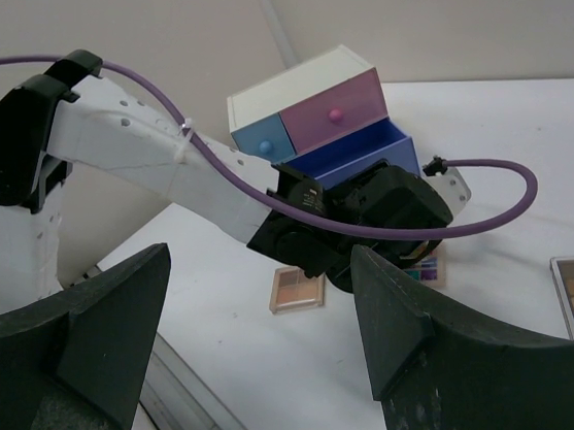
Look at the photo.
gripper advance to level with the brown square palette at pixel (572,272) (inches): 4.5
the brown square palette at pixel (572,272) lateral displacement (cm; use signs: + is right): 29.0
